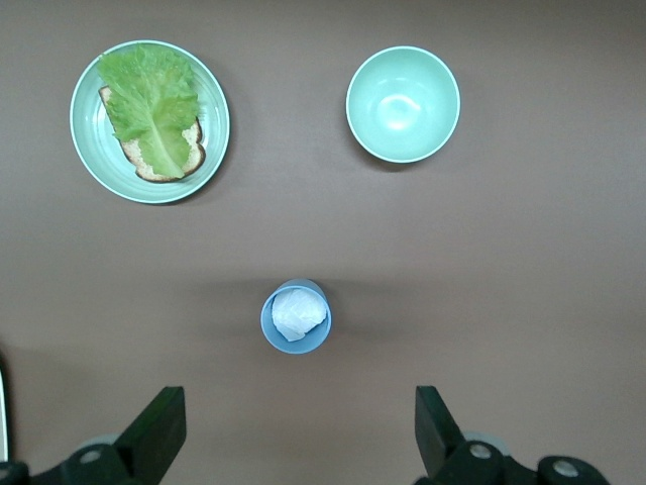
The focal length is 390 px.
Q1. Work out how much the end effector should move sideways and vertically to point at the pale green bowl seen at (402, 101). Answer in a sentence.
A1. Pointing the fingers straight at the pale green bowl seen at (402, 101) calls for a shift of 10.8 cm right and 21.9 cm up.

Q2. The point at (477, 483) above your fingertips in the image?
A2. No.

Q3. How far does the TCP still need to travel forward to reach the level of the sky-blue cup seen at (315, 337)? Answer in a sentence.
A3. Looking down the gripper's axis, the fingertips are behind the sky-blue cup seen at (315, 337) by 29.8 cm.

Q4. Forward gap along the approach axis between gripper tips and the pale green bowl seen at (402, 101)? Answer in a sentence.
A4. In the pointing direction, the distance still to close between the jaws and the pale green bowl seen at (402, 101) is 35.9 cm.

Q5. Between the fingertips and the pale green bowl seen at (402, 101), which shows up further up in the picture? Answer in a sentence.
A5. In the picture, the pale green bowl seen at (402, 101) appears further up.

